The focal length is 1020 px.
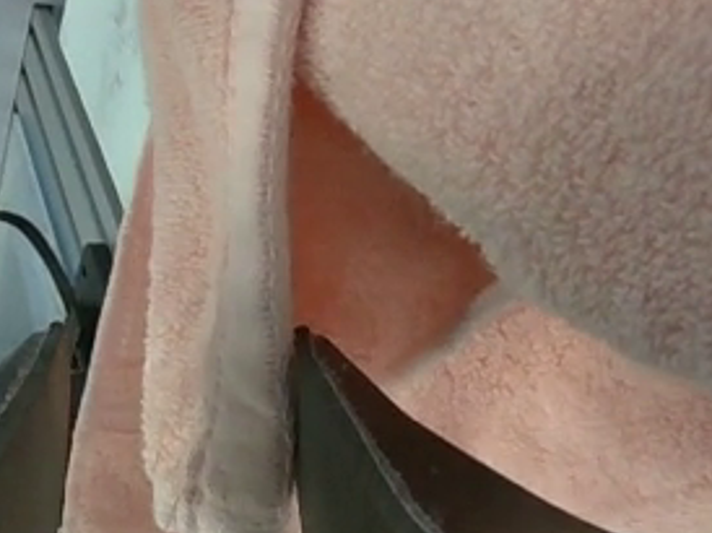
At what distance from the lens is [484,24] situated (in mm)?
106

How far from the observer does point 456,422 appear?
23.5 cm

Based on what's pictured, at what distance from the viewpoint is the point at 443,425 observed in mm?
237

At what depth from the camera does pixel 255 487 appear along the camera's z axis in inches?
5.65

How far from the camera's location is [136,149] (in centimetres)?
44.2

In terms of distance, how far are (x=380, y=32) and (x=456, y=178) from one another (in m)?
0.02

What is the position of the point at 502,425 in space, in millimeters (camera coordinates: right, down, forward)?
(31, 34, 227)

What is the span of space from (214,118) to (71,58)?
0.43m

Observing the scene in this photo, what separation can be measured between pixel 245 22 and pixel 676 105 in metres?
0.06

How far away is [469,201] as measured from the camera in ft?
0.36

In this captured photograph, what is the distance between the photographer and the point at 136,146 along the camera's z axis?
44.1 cm

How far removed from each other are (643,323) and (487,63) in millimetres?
30

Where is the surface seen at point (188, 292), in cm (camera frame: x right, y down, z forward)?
(-2.5, 0.4, 14.9)

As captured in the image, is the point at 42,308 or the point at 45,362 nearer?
the point at 45,362

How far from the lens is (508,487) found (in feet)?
0.31

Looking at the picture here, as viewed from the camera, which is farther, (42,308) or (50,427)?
(42,308)

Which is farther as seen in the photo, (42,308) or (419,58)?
(42,308)

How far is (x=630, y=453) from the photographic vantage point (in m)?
0.20

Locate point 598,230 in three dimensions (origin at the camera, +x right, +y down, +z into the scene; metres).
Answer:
(0.022, -0.004, 0.099)

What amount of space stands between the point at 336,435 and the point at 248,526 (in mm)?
42
